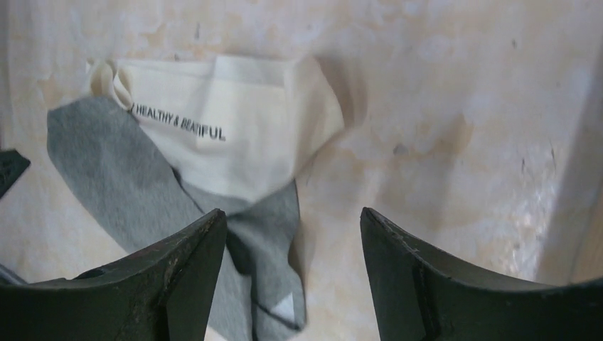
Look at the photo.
the surface at x=553, y=215 vs the surface at x=334, y=271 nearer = surface at x=553, y=215
range offset the surface at x=431, y=50 behind the surface at x=422, y=264 (centimetres) = 6.7
camera range to the surface at x=151, y=37 (centimetres) = 22.5
lens-to-surface at x=323, y=144 distance (centimetres) = 18.0
